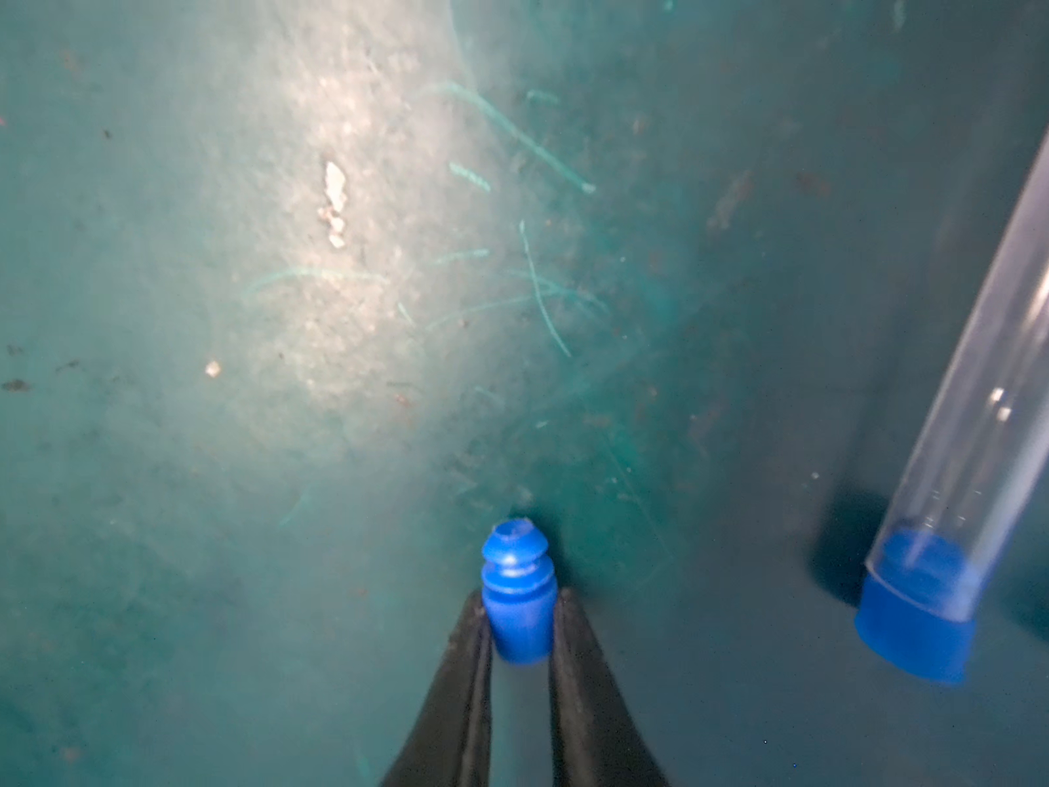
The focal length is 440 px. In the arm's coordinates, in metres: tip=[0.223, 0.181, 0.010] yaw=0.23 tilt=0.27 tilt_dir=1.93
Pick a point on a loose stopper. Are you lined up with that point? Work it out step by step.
Loose stopper: at (517, 585)
Going straight down, the gripper lands at: (512, 620)
Gap right in the image ~ 0.001 m
Gap up in the image ~ 0.013 m
Image right, in the arm's axes = (cos(yaw), sin(yaw)) = (cos(0.23), sin(0.23)) = (0.974, 0.228)
Image up, in the arm's axes = (-sin(yaw), cos(yaw)) = (-0.228, 0.974)
Move = gap right * image right + gap up * image up = 0.001 * (0.974, 0.228) + 0.013 * (-0.228, 0.974) = (-0.002, 0.013) m
Goal = tip + move = (0.223, 0.181) + (-0.002, 0.013) = (0.221, 0.194) m
Distance to move = sqrt((-0.002)**2 + 0.013**2) = 0.013 m
Lined up (within 0.02 m)? 0.013 < 0.02, so yes
